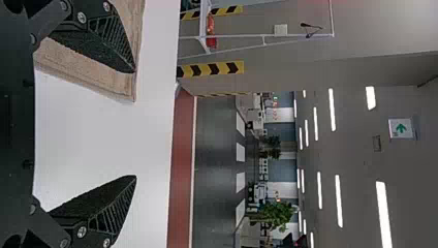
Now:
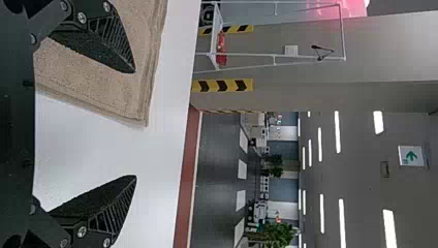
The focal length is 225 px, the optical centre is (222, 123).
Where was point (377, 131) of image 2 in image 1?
[370, 107]
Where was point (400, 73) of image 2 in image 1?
[388, 47]
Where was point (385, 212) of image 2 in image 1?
[378, 184]
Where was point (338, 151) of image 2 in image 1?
[333, 129]
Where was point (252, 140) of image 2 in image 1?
[249, 123]
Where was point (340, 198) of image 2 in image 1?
[336, 175]
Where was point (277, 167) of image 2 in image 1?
[275, 149]
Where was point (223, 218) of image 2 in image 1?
[224, 201]
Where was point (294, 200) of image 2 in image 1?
[293, 180]
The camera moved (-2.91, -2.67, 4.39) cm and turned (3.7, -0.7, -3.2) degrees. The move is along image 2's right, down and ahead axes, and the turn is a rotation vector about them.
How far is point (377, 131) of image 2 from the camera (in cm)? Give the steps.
In image 1: (370, 107)
Lens distortion: small
Without the rotation = (370, 107) rotated by (-3.7, 0.7, 3.2) degrees = (374, 130)
Parallax in x = 374 - 377 = -3 px, too small to triangulate
Depth by eye ≈ 362.2 cm
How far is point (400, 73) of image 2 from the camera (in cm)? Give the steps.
In image 1: (388, 47)
Lens distortion: small
Without the rotation = (388, 47) rotated by (-3.7, 0.7, 3.2) degrees = (393, 72)
Parallax in x = 393 - 400 = -7 px, too small to triangulate
Depth by eye ≈ 186.7 cm
